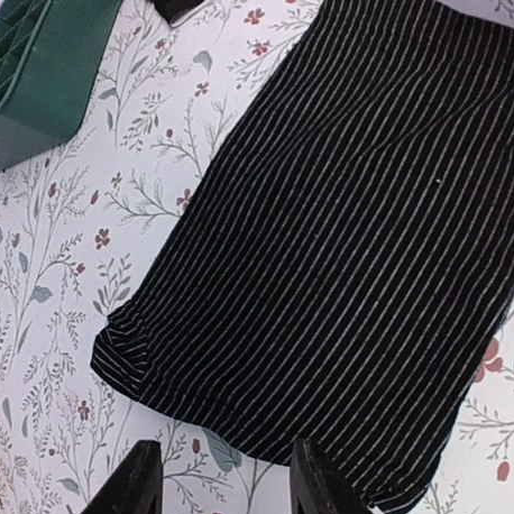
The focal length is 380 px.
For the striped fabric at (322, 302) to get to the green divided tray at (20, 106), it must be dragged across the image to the left.
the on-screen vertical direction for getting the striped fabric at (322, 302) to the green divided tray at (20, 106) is up
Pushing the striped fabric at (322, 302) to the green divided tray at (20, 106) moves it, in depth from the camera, farther
